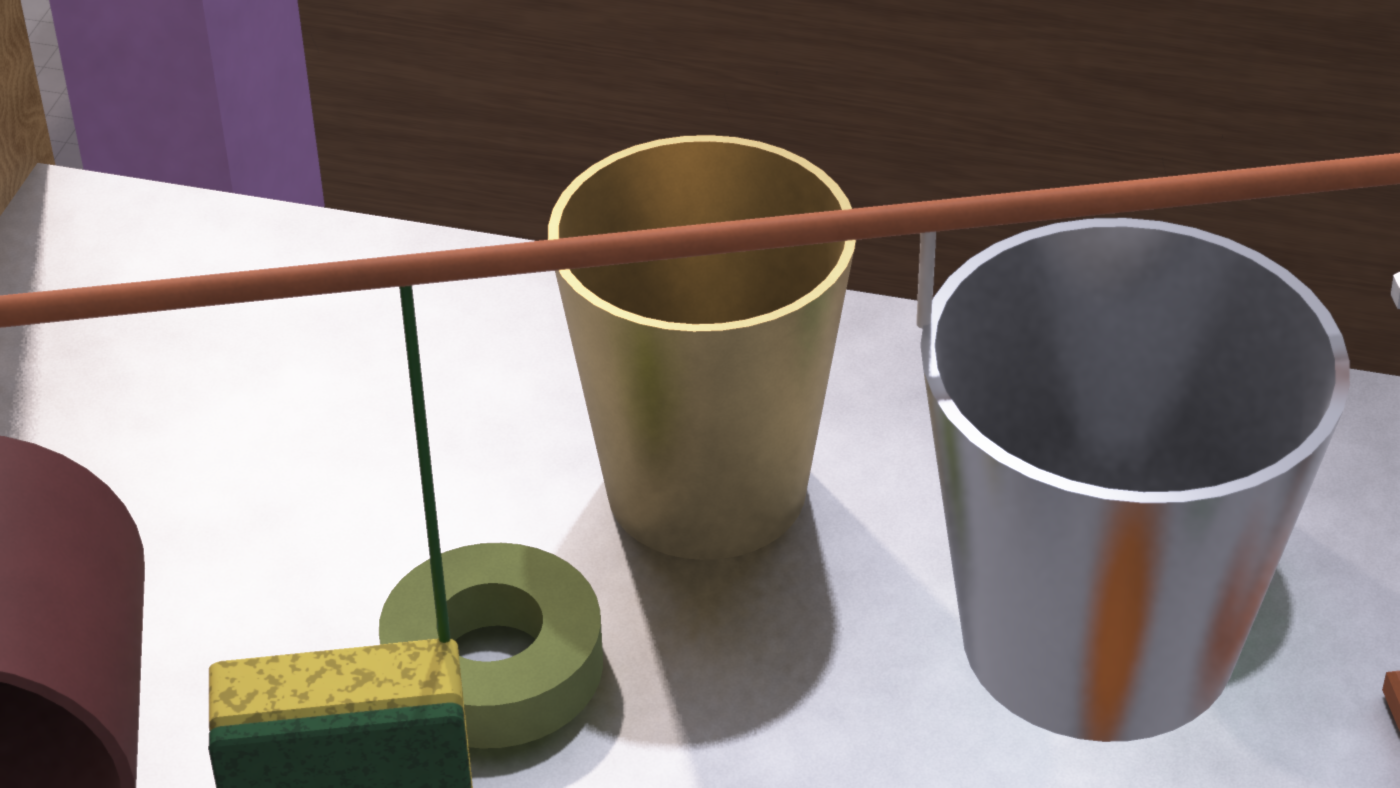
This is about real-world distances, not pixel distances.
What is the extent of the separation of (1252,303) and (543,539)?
32.8 centimetres

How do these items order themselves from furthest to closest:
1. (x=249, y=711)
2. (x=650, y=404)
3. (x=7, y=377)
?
(x=7, y=377)
(x=650, y=404)
(x=249, y=711)

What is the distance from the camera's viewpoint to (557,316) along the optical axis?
0.984 meters

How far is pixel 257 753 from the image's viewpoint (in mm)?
643

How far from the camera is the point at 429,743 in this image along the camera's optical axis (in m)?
0.648

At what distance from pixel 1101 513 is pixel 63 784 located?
0.255 metres

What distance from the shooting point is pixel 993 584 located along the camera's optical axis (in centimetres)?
62.0

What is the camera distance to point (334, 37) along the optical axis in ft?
4.441

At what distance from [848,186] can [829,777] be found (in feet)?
1.789

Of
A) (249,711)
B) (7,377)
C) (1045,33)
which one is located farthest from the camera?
(1045,33)

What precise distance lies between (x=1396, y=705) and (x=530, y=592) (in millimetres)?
259

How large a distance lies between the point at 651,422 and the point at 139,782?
0.184 meters

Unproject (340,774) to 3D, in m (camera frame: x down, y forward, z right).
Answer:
(0.087, 0.651, -0.082)

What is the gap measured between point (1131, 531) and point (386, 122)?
0.849 m

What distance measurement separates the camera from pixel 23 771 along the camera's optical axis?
67.5 centimetres

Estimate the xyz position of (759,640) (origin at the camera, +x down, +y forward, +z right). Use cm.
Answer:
(7.5, 87.2, 1.8)

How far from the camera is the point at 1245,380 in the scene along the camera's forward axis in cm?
64.3

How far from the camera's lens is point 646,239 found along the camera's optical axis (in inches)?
23.13

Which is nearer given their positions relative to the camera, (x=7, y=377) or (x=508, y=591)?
(x=508, y=591)

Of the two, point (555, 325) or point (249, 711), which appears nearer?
point (249, 711)

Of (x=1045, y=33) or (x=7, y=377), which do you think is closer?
(x=7, y=377)

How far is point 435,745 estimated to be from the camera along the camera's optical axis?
0.648 m

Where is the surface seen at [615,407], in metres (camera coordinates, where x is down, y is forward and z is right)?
(0.004, 0.856, -0.025)
